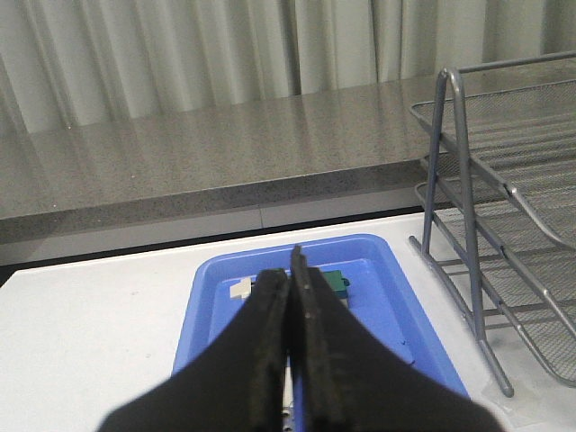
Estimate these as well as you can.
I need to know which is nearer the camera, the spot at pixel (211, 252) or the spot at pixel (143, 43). Going with the spot at pixel (211, 252).
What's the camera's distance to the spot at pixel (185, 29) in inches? I'd estimate 45.2 inches.
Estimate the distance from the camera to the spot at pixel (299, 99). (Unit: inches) Maybe 46.5 inches.
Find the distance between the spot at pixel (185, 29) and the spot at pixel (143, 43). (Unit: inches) Roughly 5.1 inches in a straight line.
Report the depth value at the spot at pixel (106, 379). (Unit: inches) I'd estimate 19.1 inches.
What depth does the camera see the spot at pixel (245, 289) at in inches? I'd estimate 20.7 inches.
